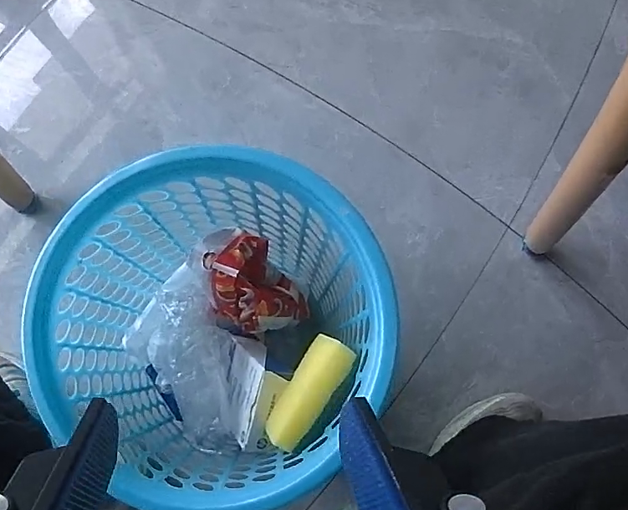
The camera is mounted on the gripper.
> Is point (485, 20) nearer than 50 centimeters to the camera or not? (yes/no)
no
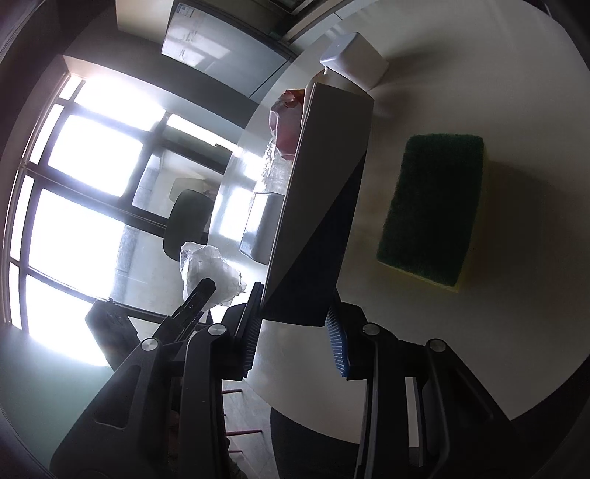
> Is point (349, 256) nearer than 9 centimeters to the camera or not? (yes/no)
no
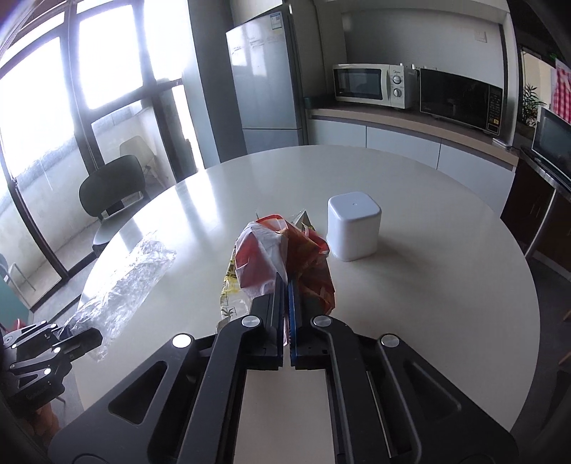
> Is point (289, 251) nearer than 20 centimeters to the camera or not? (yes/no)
yes
